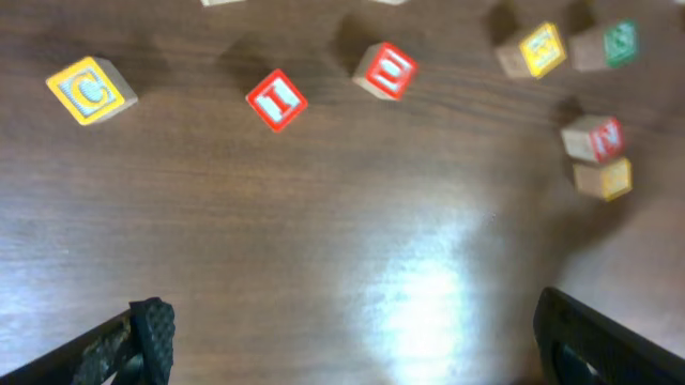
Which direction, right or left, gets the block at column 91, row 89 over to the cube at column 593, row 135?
right

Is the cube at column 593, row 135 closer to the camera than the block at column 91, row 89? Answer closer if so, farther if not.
farther

